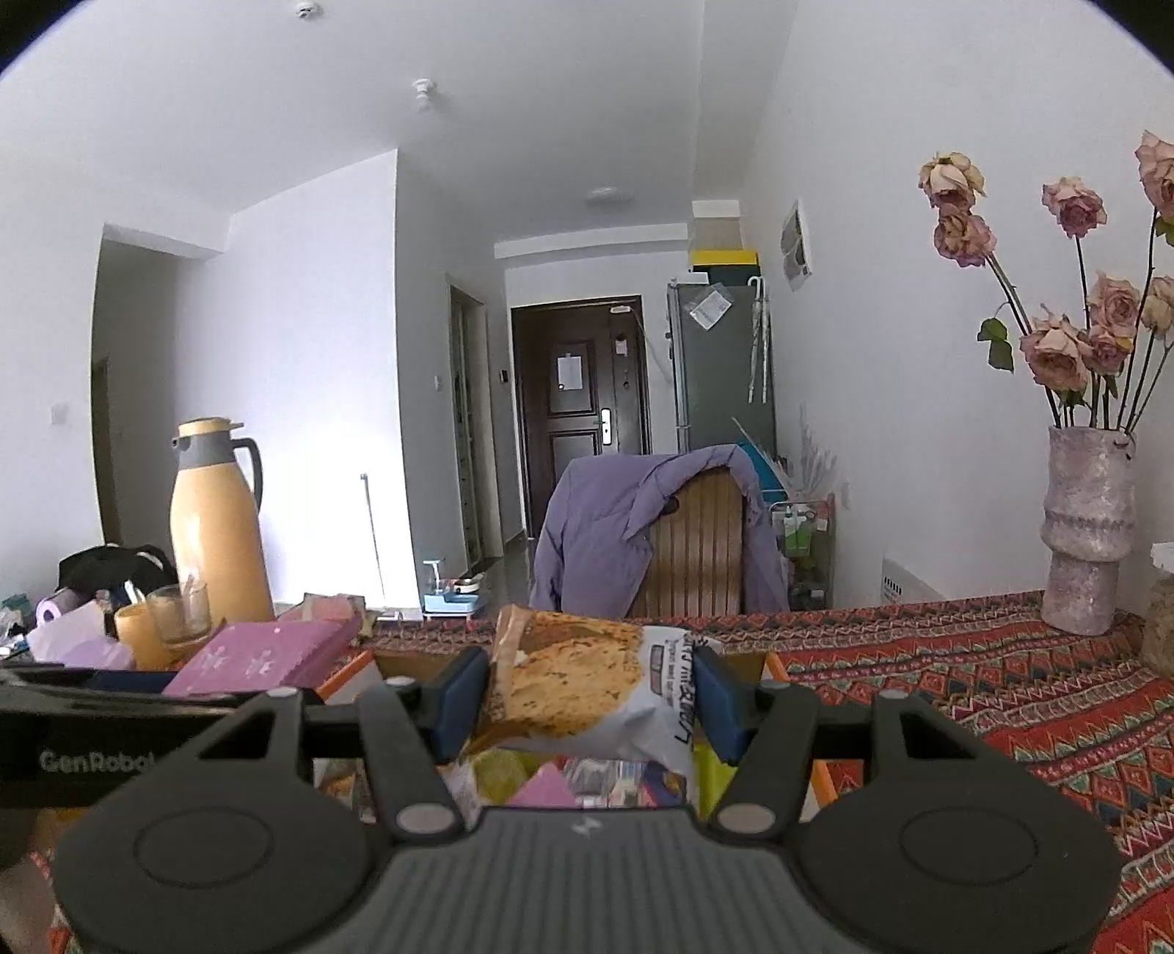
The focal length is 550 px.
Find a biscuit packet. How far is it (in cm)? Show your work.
Location: (580, 687)
Endpoints: (491, 680), (693, 702)
Apparent size = √((693 - 491)² + (702 - 680)²) = 203 px
Actual size ≈ 5.0 cm
Distance from the camera = focal length × actual size / apparent size = 550 × 5.0 / 203 = 13.5 cm
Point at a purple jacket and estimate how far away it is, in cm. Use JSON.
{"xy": [593, 555], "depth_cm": 122.8}
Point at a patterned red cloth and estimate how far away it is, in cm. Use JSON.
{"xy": [1009, 664], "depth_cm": 41.6}
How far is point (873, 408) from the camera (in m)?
1.462
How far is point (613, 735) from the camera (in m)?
0.121
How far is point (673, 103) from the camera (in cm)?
215.5
